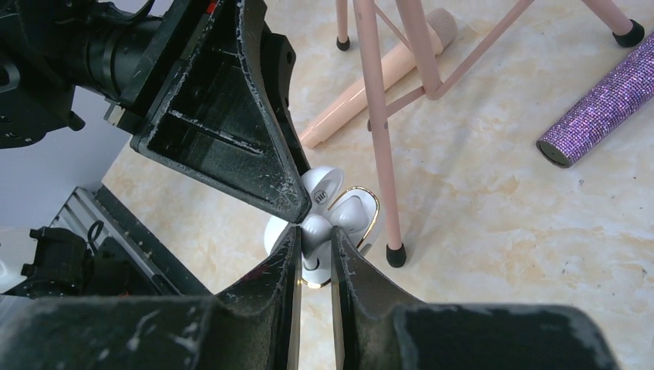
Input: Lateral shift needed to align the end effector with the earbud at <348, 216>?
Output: Roughly 14 mm to the right.
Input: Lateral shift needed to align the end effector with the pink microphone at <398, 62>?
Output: Roughly 91 mm to the right.
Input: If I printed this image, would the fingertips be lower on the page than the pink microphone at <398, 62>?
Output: Yes.
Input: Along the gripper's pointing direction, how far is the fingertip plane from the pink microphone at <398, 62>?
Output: Still 297 mm.
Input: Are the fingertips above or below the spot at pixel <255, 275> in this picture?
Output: The fingertips appear above the spot at pixel <255, 275> in the picture.
